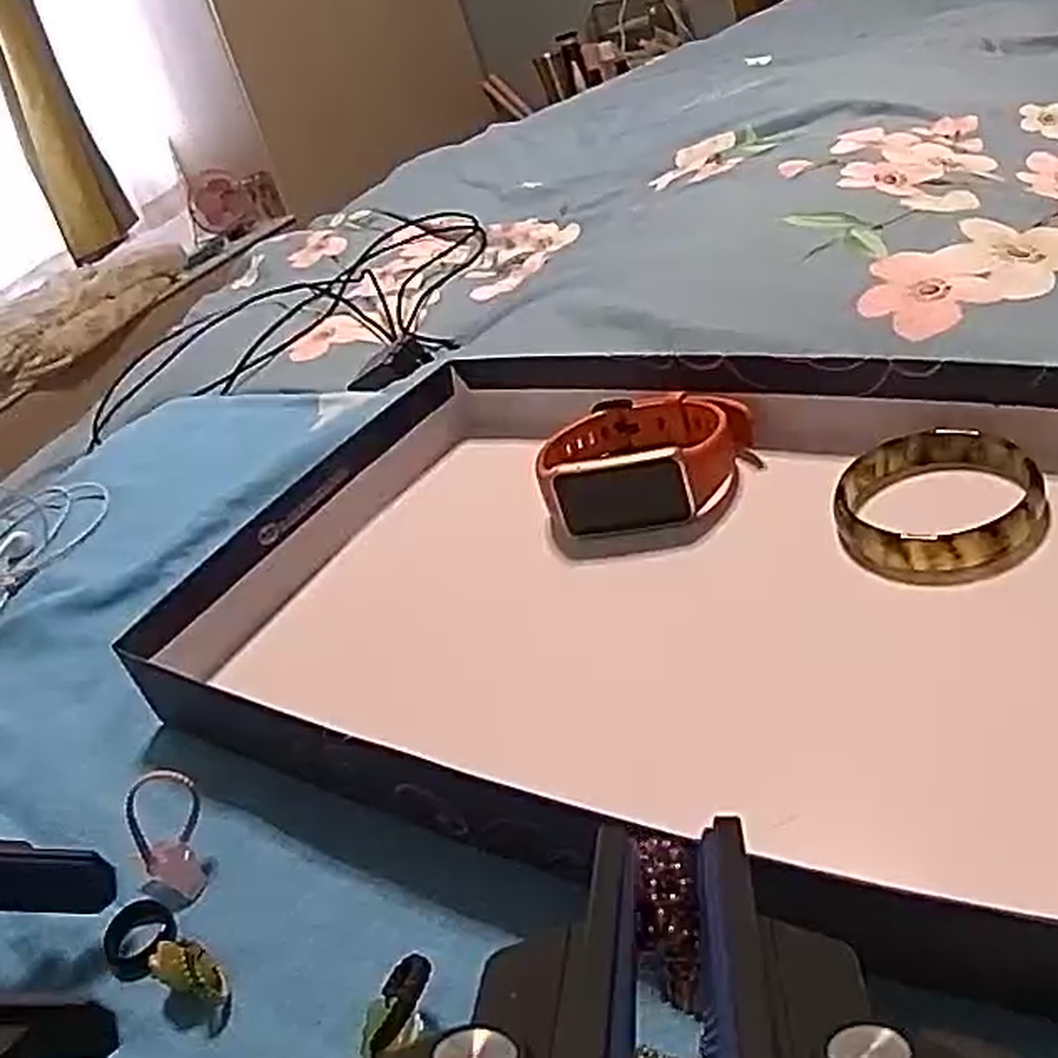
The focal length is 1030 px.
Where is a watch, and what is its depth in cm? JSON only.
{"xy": [639, 465], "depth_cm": 31.0}
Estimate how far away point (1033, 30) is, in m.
1.116
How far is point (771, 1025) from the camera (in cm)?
8.4
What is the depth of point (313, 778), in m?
0.264
